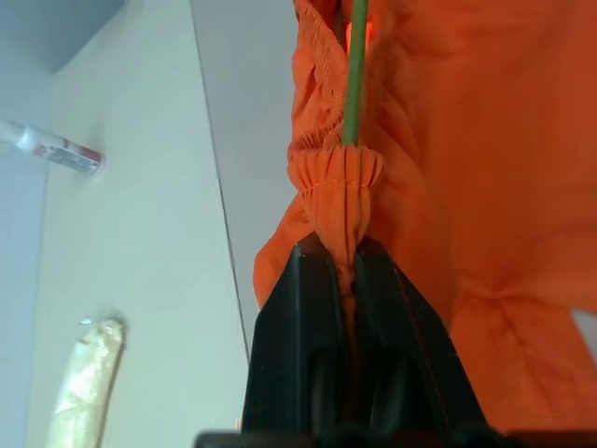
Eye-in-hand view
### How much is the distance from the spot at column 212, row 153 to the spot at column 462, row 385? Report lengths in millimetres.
Around 379 mm

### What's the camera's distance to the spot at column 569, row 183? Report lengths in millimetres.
Around 206 mm

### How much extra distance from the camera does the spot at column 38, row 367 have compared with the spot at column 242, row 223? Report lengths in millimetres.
Around 133 mm

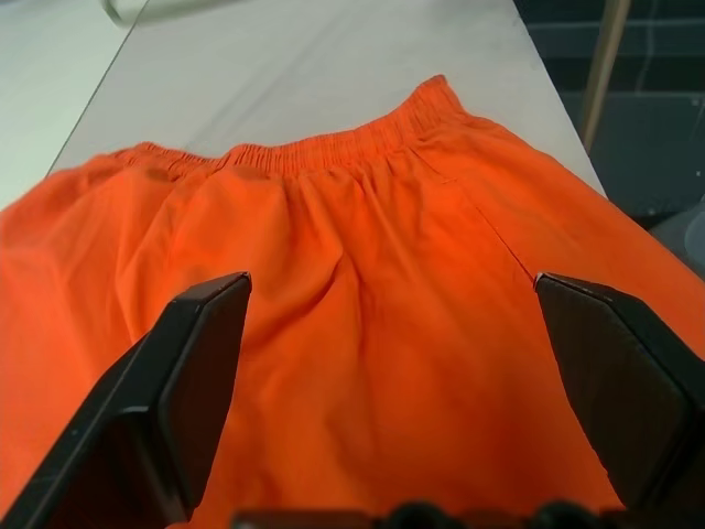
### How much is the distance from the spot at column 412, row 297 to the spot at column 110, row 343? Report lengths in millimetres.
Around 141 mm

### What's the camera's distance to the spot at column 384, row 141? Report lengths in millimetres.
Around 251 mm

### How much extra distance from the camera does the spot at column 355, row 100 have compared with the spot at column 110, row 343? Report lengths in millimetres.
Around 105 mm

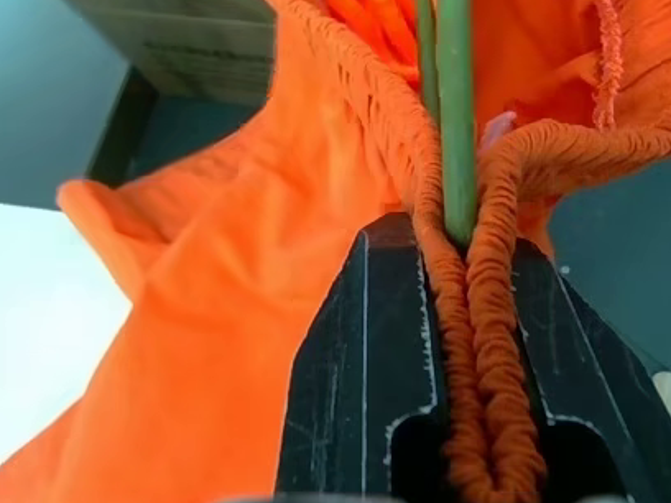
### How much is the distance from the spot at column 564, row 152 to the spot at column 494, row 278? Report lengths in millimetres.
Around 25 mm

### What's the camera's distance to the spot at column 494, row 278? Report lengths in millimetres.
Around 68 mm

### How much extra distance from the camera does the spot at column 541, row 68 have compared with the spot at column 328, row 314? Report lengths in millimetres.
Around 69 mm

